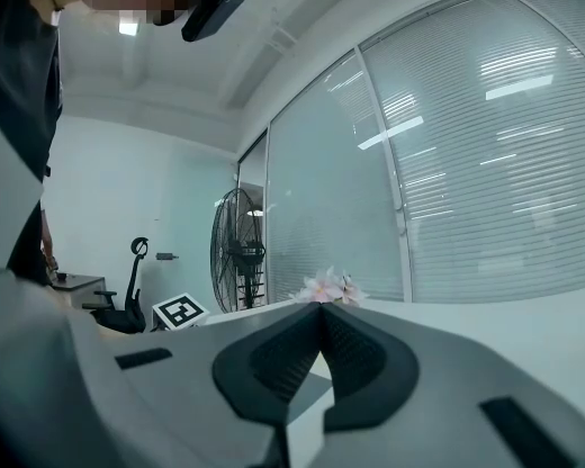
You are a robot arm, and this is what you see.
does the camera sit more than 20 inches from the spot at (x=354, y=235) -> Yes
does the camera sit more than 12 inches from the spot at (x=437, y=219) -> Yes
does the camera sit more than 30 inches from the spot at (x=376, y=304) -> No
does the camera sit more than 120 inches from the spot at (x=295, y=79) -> No
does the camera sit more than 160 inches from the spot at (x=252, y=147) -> No
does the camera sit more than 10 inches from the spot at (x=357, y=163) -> Yes
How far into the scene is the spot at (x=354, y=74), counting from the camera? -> 29.3 inches
